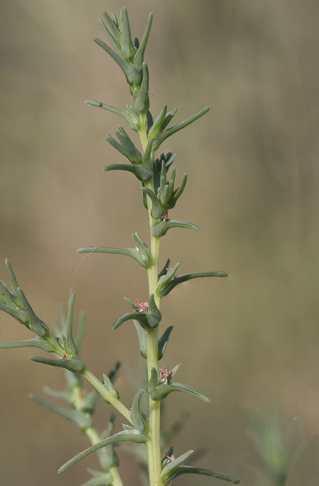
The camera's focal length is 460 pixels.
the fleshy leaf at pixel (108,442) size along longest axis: 1.5cm
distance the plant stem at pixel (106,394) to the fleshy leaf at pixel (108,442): 0.9cm
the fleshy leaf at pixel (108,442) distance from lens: 7.2cm
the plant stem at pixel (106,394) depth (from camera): 7.9cm
